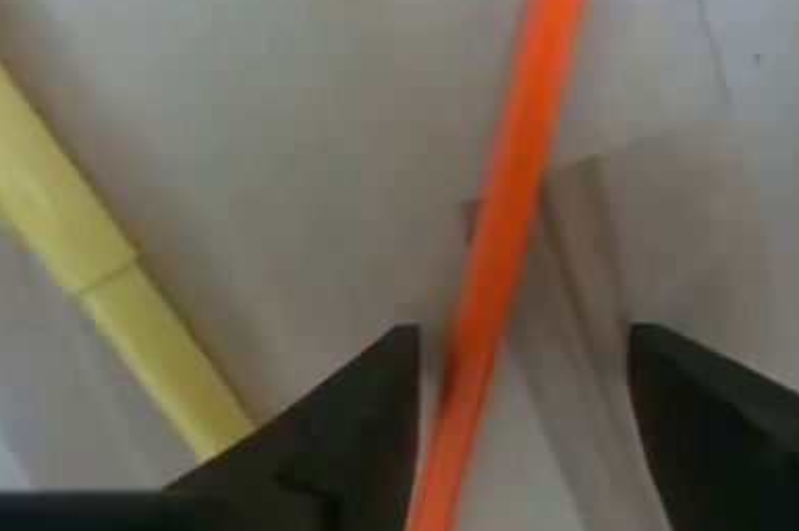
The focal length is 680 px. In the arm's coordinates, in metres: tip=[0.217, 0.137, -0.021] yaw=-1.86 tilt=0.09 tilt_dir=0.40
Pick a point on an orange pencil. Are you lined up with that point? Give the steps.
Orange pencil: at (499, 270)
Spot straight below the gripper: (526, 346)
Error right in the picture ≈ -0.005 m
Error up in the picture ≈ 0.015 m
Picture right, in the arm's axes = (cos(yaw), sin(yaw)) = (cos(-1.86), sin(-1.86)) = (-0.285, -0.958)
Picture up, in the arm's axes = (-sin(yaw), cos(yaw)) = (0.958, -0.285)
Move = error right × picture right + error up × picture up = -0.005 × (-0.285, -0.958) + 0.015 × (0.958, -0.285) = (0.016, 0.001) m
Goal = tip + move = (0.217, 0.137) + (0.016, 0.001) = (0.233, 0.138) m
Distance to move = √(0.016² + 0.001²) = 0.016 m
Lined up (within 0.02 m)? 0.016 < 0.02, so yes
